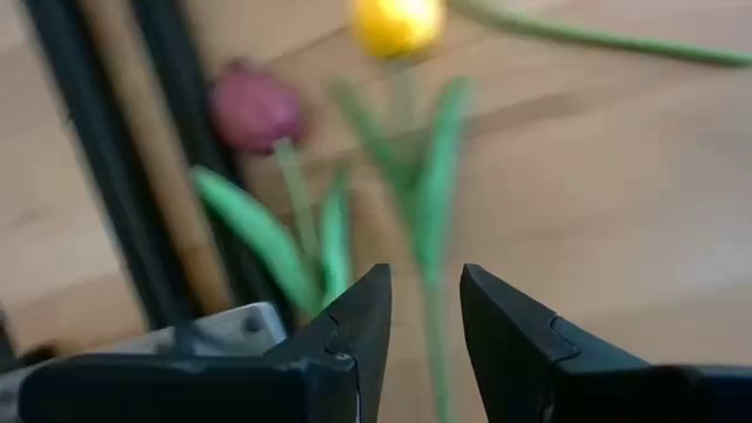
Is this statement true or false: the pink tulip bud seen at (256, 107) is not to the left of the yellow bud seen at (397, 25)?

False

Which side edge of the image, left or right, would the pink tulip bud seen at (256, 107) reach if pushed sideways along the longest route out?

Right

